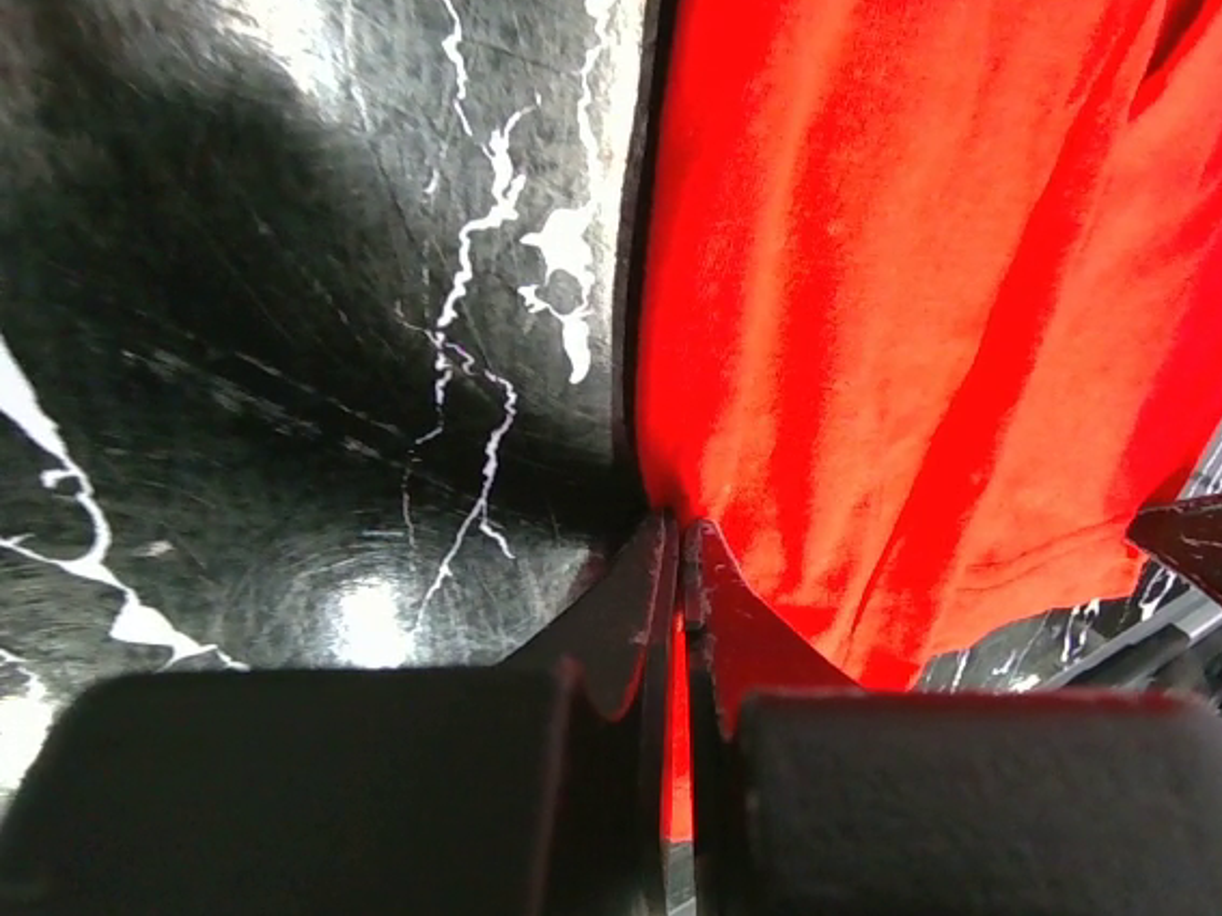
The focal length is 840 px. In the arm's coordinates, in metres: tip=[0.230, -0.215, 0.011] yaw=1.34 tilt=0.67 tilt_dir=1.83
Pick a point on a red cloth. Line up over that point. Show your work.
Red cloth: at (1003, 171)
Going straight down, the gripper lands at: (666, 526)
Gap right in the image ~ 0.077 m
Gap up in the image ~ 0.053 m
Image right, in the arm's axes = (cos(yaw), sin(yaw)) = (cos(1.34), sin(1.34)) = (0.229, 0.973)
Image up, in the arm's axes = (-sin(yaw), cos(yaw)) = (-0.973, 0.229)
Move = gap right * image right + gap up * image up = 0.077 * (0.229, 0.973) + 0.053 * (-0.973, 0.229) = (-0.034, 0.087) m
Target = tip + move = (0.230, -0.215) + (-0.034, 0.087) = (0.196, -0.128) m
Length of the move = sqrt((-0.034)**2 + 0.087**2) = 0.093 m
Lined up before moving (within 0.02 m)? 0.093 >= 0.02, so no
